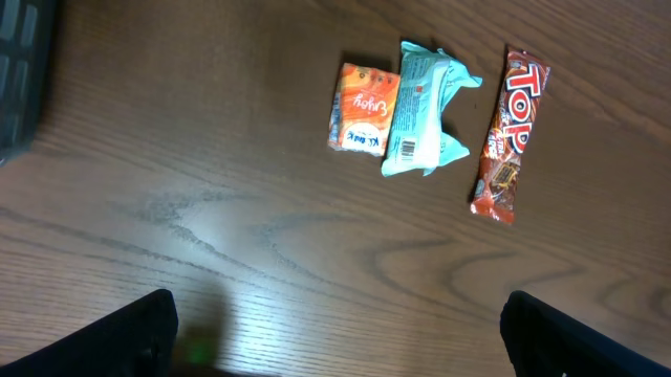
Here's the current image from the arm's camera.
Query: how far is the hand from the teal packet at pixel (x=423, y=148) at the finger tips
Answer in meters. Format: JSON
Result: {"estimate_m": 0.243}
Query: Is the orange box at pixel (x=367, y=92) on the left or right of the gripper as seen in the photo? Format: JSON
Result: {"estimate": "right"}
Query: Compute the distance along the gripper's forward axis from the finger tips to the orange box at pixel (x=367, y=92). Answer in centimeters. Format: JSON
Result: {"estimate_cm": 23.4}
